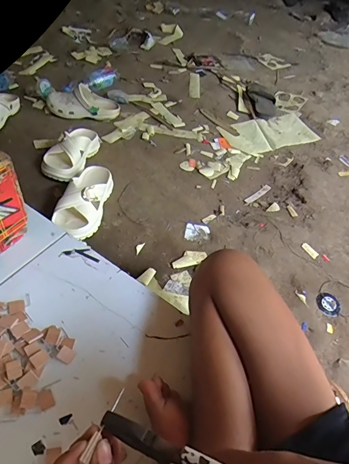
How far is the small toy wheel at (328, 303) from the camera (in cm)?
77.1
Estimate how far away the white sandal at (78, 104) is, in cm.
120.8
